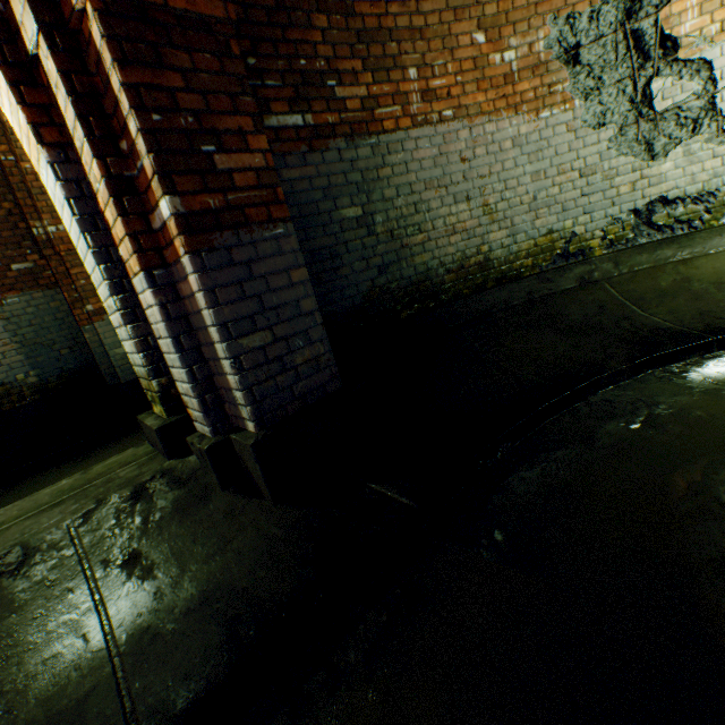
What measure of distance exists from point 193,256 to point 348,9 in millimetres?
2635

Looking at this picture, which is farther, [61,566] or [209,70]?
[209,70]

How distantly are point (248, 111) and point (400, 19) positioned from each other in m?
2.11

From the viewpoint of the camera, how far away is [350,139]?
3115 millimetres

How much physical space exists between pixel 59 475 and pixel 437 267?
15.9ft

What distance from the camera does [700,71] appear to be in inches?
132

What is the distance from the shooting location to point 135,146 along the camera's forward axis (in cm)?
177

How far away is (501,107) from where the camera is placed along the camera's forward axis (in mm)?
3564

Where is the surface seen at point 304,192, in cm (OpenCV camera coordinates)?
(-47, -139, 295)

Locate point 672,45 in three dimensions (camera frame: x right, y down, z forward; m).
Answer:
(2.85, -2.91, 3.34)

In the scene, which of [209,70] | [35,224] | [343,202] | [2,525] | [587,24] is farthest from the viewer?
[35,224]

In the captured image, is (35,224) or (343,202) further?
(35,224)

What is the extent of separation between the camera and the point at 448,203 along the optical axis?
3.63 meters

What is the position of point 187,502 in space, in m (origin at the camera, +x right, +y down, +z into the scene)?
(-0.99, 0.79, 2.04)

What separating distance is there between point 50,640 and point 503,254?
4350mm

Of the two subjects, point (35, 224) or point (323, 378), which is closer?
point (323, 378)

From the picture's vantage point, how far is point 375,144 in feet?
10.6

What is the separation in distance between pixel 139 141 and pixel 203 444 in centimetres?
158

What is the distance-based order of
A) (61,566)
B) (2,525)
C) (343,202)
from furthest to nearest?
(343,202)
(2,525)
(61,566)

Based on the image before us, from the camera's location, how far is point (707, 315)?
301 centimetres

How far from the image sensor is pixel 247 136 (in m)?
1.99

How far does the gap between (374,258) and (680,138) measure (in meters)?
3.24

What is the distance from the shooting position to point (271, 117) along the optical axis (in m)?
2.74
